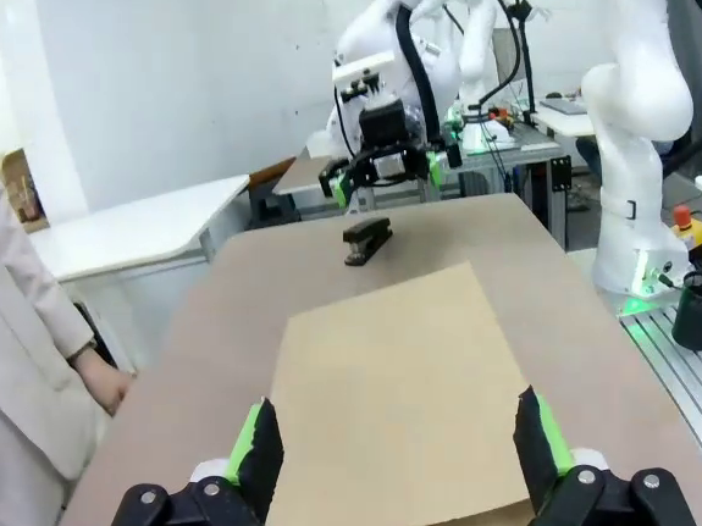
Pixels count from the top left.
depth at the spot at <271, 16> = 2.69 meters
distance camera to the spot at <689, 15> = 2.13 meters
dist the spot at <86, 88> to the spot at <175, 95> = 0.83 meters
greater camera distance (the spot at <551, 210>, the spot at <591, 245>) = the spot at <591, 245>
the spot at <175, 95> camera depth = 2.39 meters
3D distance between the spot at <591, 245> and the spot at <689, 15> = 2.04 meters
